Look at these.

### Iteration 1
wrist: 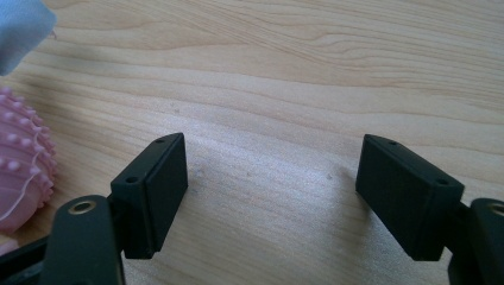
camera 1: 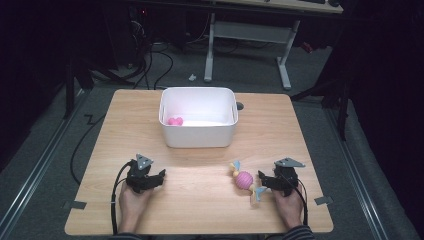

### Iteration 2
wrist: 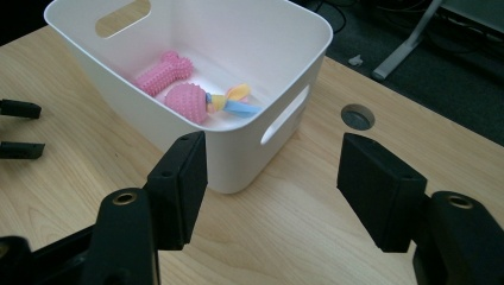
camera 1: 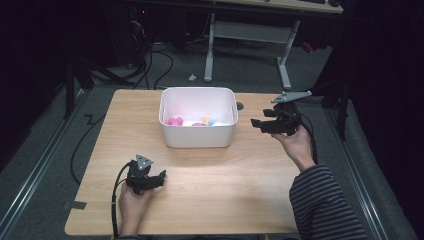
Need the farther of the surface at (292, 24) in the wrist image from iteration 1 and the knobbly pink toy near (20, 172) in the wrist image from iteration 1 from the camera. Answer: The surface at (292, 24) in the wrist image from iteration 1
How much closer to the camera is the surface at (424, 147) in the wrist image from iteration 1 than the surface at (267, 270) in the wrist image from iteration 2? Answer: 156 millimeters
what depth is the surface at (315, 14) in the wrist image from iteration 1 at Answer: About 154 millimeters
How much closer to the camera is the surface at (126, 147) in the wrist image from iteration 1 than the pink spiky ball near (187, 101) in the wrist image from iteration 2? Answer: 212 millimeters
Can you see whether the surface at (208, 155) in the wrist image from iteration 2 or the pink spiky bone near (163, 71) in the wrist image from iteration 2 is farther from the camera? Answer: The pink spiky bone near (163, 71) in the wrist image from iteration 2
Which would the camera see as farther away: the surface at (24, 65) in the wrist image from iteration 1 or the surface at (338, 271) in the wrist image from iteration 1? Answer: The surface at (24, 65) in the wrist image from iteration 1
